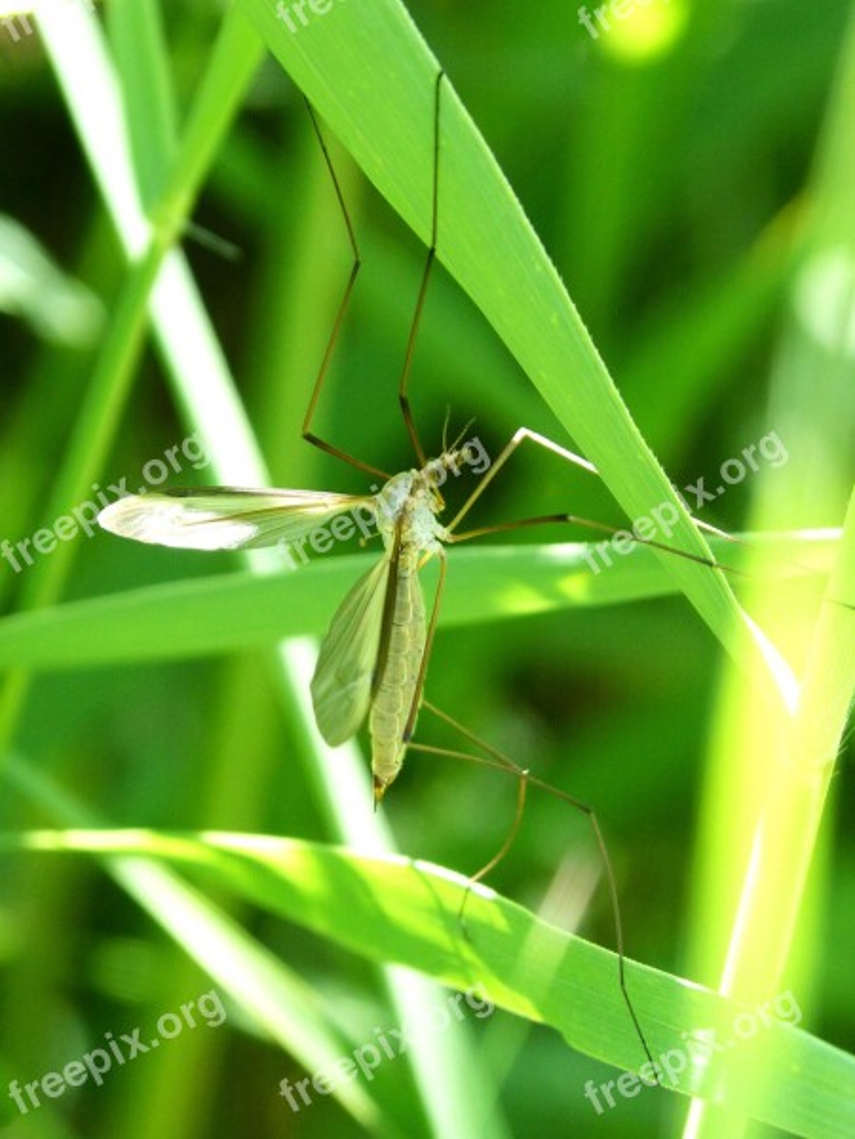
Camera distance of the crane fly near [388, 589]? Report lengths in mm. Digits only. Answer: 125
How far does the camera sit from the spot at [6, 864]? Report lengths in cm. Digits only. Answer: 17.3
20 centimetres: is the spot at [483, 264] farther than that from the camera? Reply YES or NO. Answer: NO
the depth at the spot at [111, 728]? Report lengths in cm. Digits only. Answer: 18.0
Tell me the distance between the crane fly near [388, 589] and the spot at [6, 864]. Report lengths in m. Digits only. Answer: 0.062
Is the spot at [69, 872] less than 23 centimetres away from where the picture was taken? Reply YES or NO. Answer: YES
